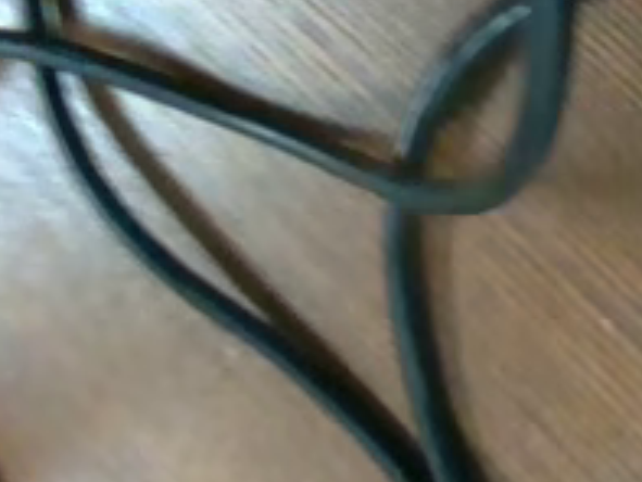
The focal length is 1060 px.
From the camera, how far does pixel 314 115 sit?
7.75 inches

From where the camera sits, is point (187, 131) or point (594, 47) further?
point (187, 131)

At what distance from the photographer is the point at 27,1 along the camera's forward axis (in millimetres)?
229

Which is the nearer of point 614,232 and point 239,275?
point 614,232

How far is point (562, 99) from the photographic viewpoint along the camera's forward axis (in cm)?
16.5

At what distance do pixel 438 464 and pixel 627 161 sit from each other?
6.8cm

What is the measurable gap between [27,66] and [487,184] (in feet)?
0.36

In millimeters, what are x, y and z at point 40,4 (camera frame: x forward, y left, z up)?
(229, 54, 47)

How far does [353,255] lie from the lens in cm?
19.9

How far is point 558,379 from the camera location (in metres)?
0.18

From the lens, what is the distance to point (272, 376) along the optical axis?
0.717 ft

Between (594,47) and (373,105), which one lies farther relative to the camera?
(373,105)

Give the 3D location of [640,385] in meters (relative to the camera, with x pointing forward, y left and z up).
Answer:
(0.169, -0.053, -0.024)

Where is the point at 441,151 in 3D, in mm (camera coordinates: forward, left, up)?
(182, -21, 15)

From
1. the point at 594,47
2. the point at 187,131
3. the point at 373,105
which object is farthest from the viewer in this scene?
the point at 187,131

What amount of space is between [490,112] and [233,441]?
9.5cm

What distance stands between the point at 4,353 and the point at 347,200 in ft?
0.36

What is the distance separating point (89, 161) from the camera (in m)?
0.23

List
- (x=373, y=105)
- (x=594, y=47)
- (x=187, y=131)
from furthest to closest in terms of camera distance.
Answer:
(x=187, y=131), (x=373, y=105), (x=594, y=47)

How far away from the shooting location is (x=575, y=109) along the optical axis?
0.17 metres

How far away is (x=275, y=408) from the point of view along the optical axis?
0.722ft

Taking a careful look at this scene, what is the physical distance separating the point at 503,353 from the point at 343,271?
1.38 inches

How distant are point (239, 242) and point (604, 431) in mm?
81
